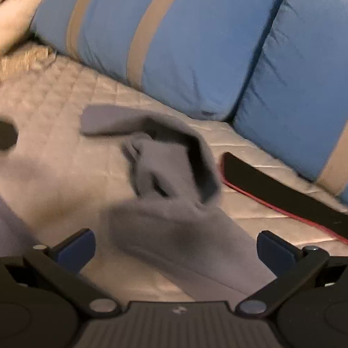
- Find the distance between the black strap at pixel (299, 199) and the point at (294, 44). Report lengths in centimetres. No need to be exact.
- Close to 22 cm.
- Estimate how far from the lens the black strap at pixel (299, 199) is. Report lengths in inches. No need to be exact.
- I'd say 12 in.
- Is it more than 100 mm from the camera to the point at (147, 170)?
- yes
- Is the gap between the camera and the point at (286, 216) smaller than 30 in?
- yes
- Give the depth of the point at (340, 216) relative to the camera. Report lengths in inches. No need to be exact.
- Looks like 11 in.
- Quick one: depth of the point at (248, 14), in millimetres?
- I'd estimate 354 mm.
